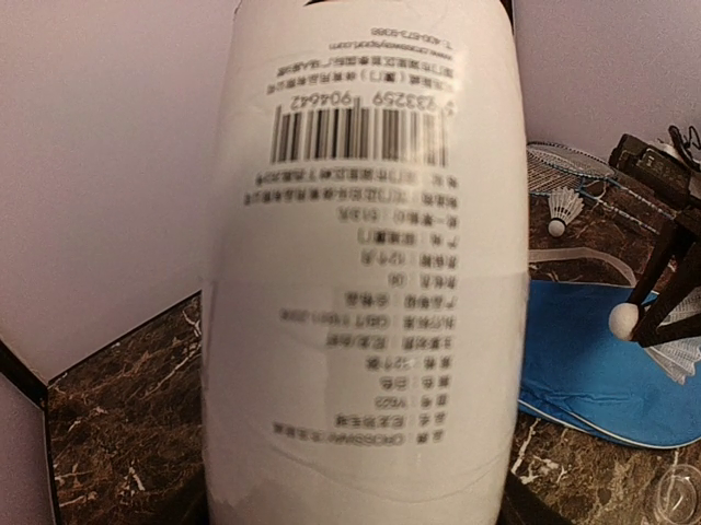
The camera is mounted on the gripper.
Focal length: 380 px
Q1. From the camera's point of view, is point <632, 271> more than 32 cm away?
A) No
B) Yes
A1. B

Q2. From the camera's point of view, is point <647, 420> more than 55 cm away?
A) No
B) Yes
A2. A

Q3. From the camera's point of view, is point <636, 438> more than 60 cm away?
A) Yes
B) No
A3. B

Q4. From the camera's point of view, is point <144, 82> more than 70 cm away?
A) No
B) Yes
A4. A

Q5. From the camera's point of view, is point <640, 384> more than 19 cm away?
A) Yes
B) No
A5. A

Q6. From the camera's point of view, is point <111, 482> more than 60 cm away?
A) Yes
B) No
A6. B

